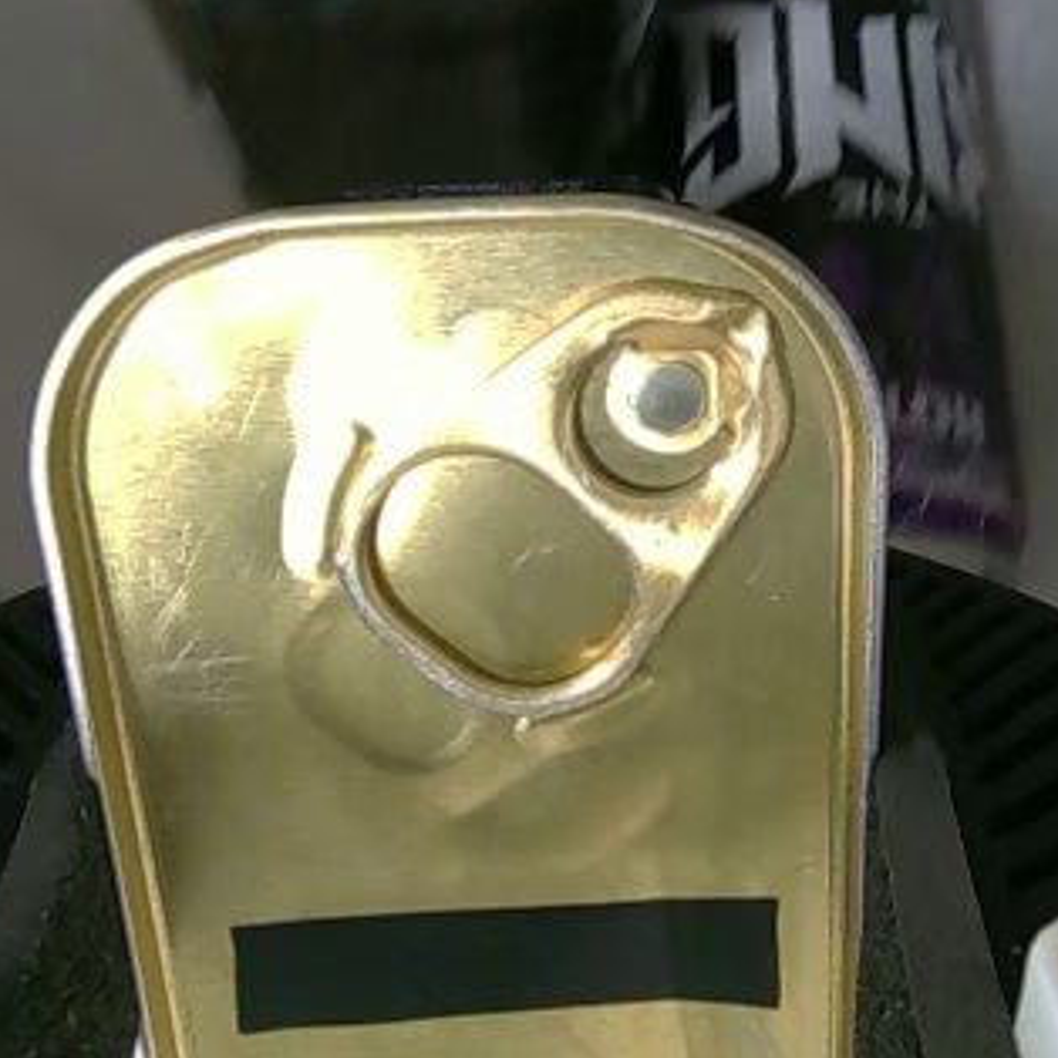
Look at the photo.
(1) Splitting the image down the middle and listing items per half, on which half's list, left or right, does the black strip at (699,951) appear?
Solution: right
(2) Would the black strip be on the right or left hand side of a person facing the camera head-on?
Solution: left
